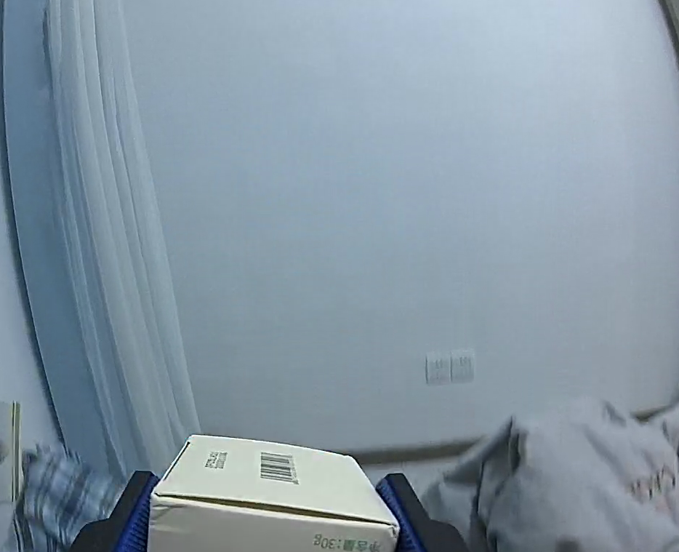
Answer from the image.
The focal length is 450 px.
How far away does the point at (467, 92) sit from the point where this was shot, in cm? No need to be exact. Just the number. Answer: 131
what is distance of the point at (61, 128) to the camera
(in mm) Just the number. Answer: 722
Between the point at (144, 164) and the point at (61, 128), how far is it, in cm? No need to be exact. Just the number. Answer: 30
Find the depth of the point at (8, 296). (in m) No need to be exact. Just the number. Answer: 0.73
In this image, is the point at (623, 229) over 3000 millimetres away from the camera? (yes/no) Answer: no
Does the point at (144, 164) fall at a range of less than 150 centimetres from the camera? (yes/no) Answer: yes
